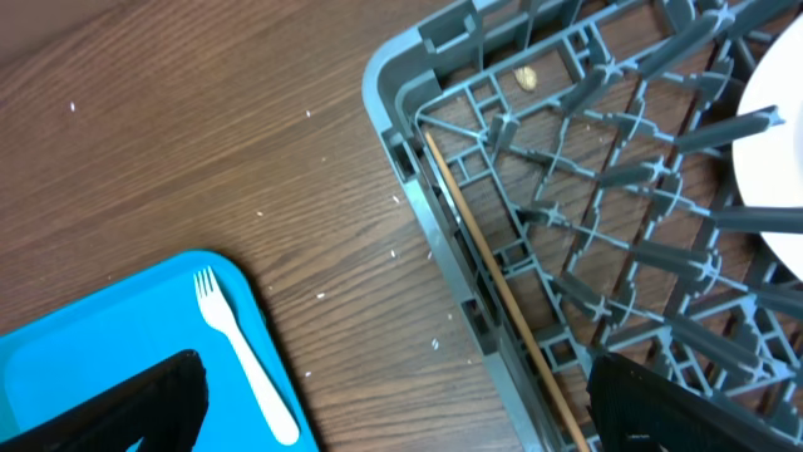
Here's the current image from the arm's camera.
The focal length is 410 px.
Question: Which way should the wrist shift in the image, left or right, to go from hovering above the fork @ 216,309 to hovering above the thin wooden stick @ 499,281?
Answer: right

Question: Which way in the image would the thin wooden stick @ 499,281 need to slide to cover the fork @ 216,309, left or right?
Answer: left

